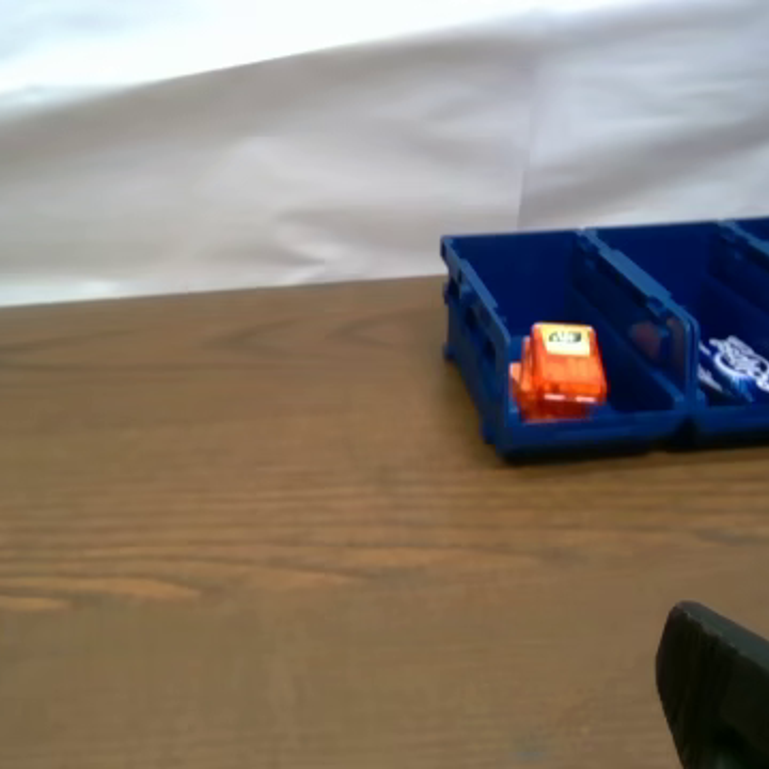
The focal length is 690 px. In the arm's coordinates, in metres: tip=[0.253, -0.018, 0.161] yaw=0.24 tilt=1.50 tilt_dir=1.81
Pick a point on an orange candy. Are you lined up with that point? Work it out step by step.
Orange candy: at (560, 387)
Where the gripper would land, going straight down: below the image
Error right in the image ≈ 0.118 m
Error up in the image ≈ 0.278 m
Image right, in the arm's axes = (cos(yaw), sin(yaw)) = (cos(0.24), sin(0.24)) = (0.971, 0.238)
Image up, in the arm's axes = (-sin(yaw), cos(yaw)) = (-0.238, 0.971)
Move = error right × image right + error up × image up = 0.118 × (0.971, 0.238) + 0.278 × (-0.238, 0.971) = (0.048, 0.298) m
New position = tip + move = (0.253, -0.018) + (0.048, 0.298) = (0.301, 0.280) m
Length of the move = √(0.048² + 0.298²) = 0.302 m
Lined up (within 0.02 m)? 0.302 ≥ 0.02, so no
